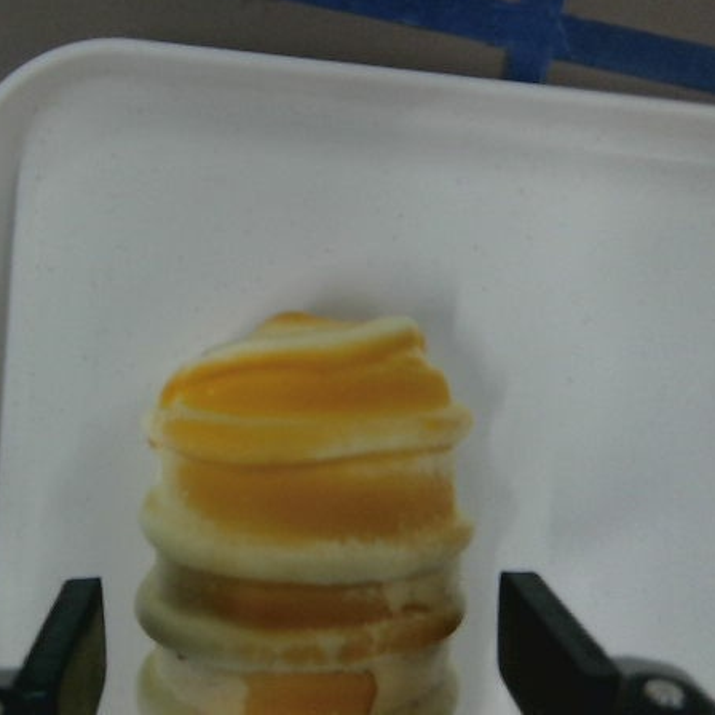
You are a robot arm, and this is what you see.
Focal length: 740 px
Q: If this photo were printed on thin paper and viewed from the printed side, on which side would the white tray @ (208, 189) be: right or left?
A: left
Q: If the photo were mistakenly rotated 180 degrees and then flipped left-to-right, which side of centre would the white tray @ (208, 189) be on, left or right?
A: left
